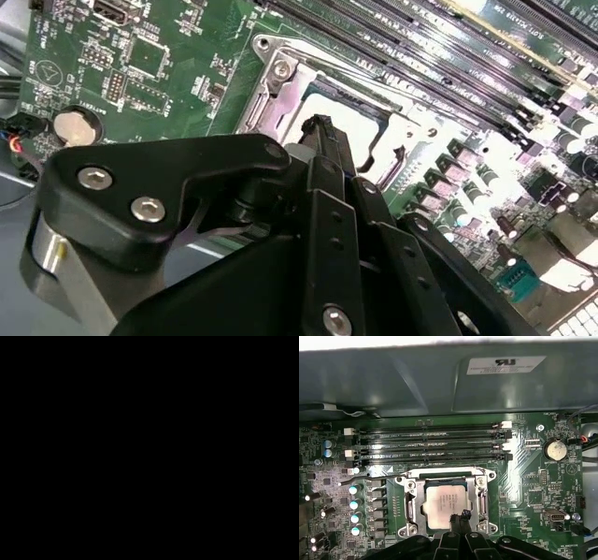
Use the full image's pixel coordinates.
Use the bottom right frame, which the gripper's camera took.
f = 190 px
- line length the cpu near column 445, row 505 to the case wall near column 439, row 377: 129 mm
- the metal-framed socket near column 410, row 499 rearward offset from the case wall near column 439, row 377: 96 mm
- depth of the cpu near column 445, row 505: 184 mm
